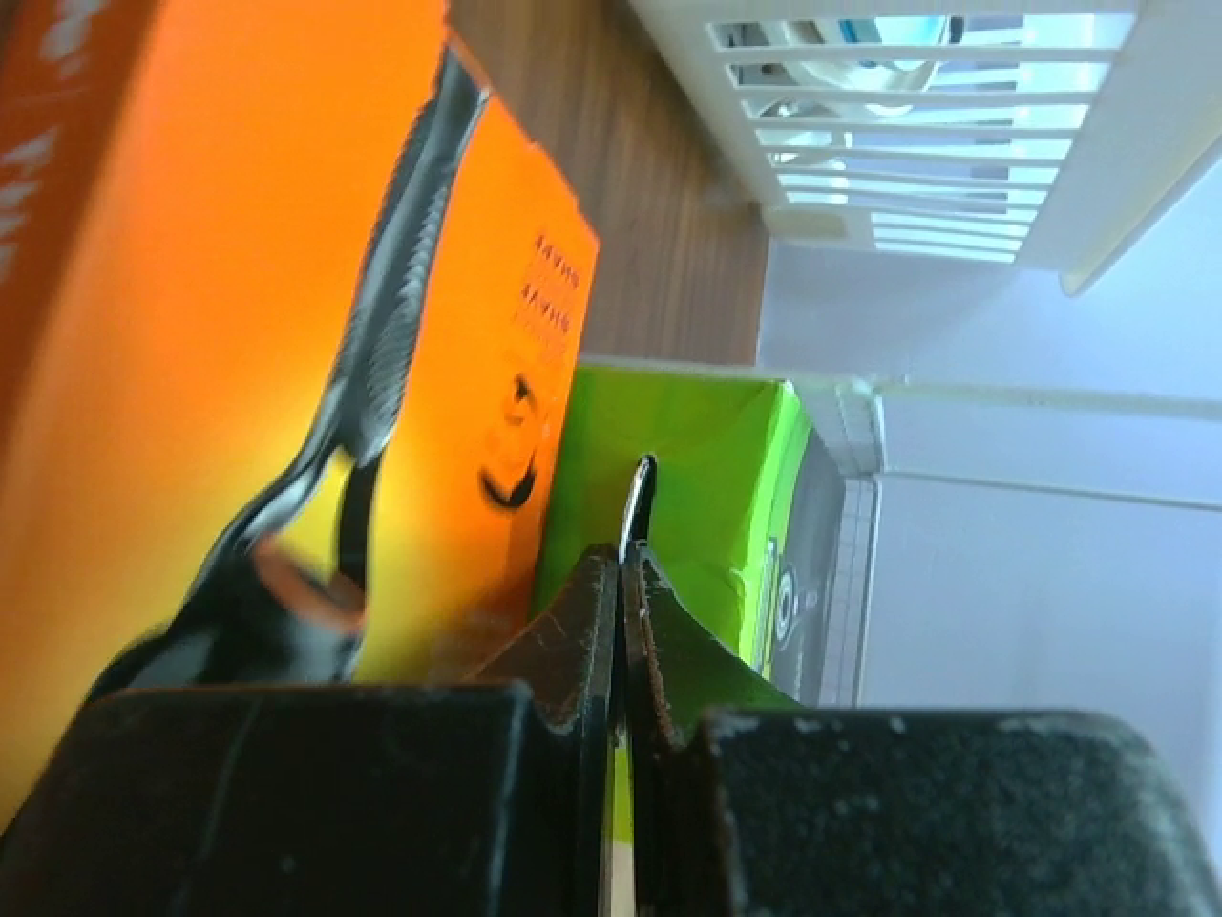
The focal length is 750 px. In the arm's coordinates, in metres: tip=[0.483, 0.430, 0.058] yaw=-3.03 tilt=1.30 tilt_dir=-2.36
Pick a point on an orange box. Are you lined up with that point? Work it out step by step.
Orange box: pixel (201, 151)
Where the gripper would land if it went straight down: (537, 550)
Error right in the picture: about -0.070 m
Error up in the picture: about 0.066 m
Picture right, in the arm's axes = (cos(yaw), sin(yaw)) = (cos(-3.03), sin(-3.03)) = (-0.994, -0.111)
Picture up, in the arm's axes = (-sin(yaw), cos(yaw)) = (0.111, -0.994)
Move = error right * picture right + error up * picture up = -0.070 * (-0.994, -0.111) + 0.066 * (0.111, -0.994) = (0.077, -0.058) m
New position = tip + move = (0.483, 0.430) + (0.077, -0.058) = (0.560, 0.372) m
Distance to move = sqrt(0.077^2 + (-0.058)^2) = 0.096 m
Lined up (within 0.02 m)? 0.096 >= 0.02, so no
